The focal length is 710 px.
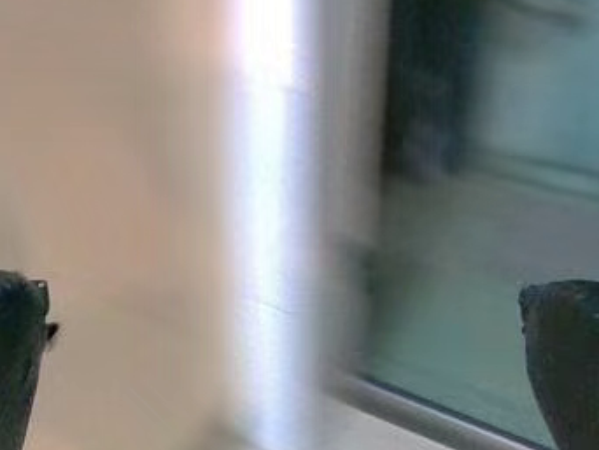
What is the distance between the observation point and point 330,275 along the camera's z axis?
84.4 centimetres

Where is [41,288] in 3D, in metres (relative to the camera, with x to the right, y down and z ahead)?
(-0.035, 0.009, 0.094)

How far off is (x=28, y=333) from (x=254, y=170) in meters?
0.640

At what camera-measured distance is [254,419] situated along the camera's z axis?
2.855 ft

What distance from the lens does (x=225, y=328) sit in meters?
0.802

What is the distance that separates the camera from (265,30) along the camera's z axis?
63.3 cm

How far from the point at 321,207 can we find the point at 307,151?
0.085m

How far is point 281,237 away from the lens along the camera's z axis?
2.513ft

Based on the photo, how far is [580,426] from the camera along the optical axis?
0.085 m

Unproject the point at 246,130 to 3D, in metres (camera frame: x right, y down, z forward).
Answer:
(-0.052, -0.091, 0.688)

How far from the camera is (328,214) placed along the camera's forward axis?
807mm

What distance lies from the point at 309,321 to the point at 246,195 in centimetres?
18.9

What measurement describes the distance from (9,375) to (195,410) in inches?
31.86

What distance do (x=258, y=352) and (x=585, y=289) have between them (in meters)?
0.747

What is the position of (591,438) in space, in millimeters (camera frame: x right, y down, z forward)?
(33, 24, 83)

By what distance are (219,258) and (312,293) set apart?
13.0 centimetres

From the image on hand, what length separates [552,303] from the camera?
0.100 m

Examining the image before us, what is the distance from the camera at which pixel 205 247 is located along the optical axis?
73.8cm
